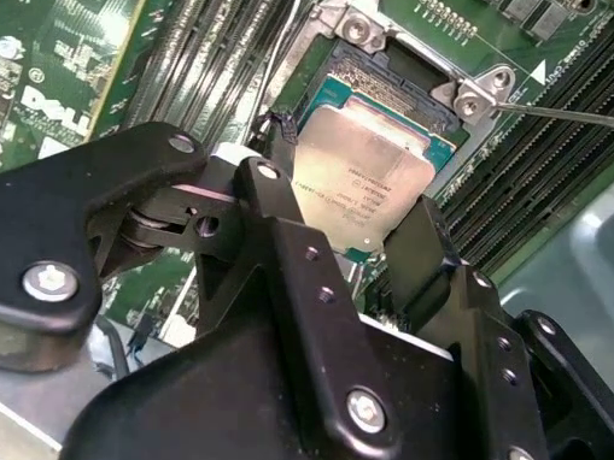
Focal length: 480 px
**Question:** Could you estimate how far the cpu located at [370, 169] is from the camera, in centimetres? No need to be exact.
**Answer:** Around 15 cm.

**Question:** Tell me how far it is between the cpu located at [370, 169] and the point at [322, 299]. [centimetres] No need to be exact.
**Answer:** Straight line: 7 cm.

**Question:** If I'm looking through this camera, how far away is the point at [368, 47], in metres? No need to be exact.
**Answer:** I'd say 0.15 m.

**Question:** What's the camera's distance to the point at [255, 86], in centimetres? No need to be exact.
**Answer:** Maybe 17 cm.

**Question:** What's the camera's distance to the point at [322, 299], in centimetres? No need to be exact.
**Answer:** Maybe 8 cm.

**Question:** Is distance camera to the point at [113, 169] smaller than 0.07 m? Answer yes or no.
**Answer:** no

